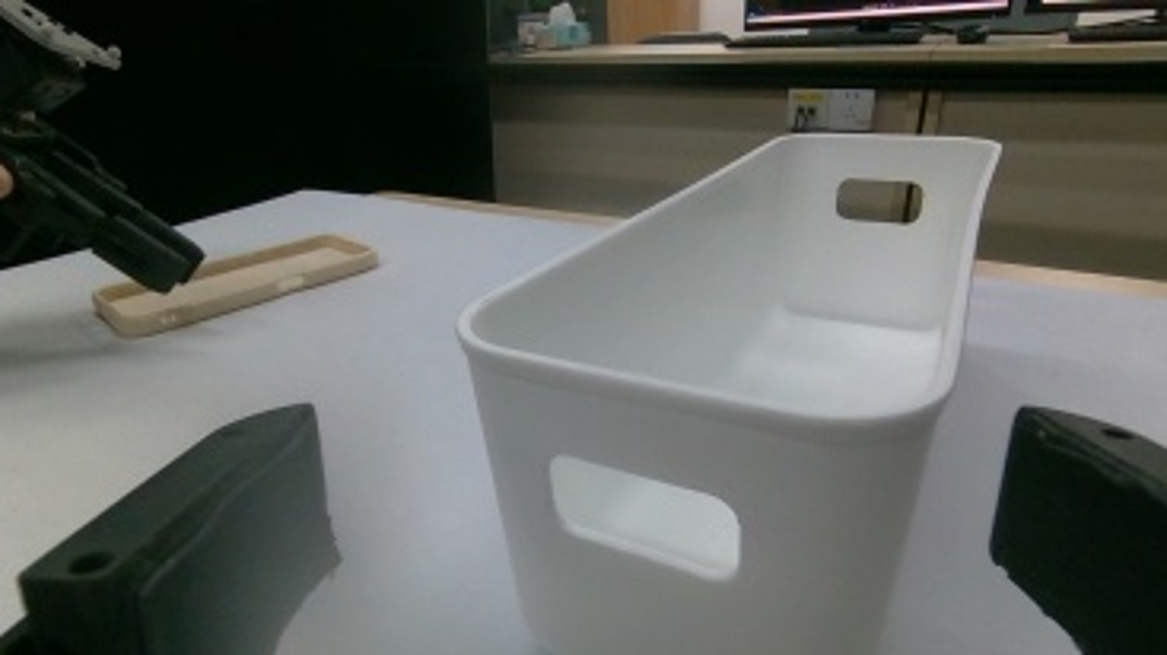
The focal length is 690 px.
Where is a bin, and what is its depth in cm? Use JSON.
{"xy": [732, 430], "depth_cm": 11.7}
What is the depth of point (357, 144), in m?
1.660
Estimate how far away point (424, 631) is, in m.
0.205
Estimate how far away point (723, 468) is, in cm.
12.2
